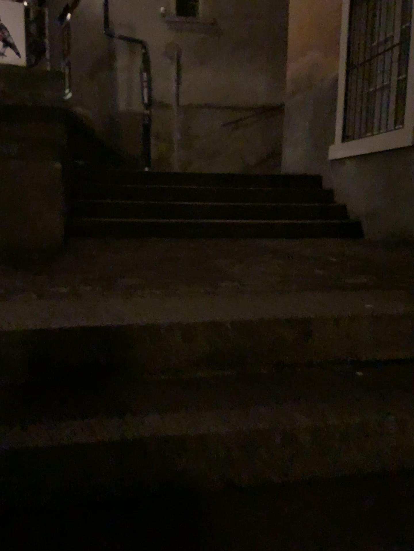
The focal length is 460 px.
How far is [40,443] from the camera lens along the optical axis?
1.02 meters

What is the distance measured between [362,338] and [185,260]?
1218 mm

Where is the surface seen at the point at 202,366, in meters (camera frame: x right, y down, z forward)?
(-0.01, 0.29, 1.39)

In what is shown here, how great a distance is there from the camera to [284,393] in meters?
1.27

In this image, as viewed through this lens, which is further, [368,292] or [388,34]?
[388,34]

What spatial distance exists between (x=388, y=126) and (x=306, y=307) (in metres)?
3.06

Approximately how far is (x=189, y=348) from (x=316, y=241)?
253cm

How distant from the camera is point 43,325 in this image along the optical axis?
1.28m

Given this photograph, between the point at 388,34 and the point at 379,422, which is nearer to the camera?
the point at 379,422

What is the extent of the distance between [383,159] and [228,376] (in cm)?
329

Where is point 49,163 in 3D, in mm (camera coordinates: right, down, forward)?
(-894, -606, 2627)

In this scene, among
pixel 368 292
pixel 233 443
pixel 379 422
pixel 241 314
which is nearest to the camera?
pixel 233 443

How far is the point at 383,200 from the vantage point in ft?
13.2

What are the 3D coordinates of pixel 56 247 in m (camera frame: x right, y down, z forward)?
(-0.90, -0.13, 2.75)

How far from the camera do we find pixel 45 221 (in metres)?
2.66

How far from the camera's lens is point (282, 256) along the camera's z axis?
2.73 meters

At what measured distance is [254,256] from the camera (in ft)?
8.93

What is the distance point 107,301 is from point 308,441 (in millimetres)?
778

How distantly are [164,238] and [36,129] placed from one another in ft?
4.25

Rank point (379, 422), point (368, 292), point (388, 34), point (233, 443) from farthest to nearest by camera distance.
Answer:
point (388, 34) → point (368, 292) → point (379, 422) → point (233, 443)

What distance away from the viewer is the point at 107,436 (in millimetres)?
1048

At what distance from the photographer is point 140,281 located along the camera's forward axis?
1873 mm
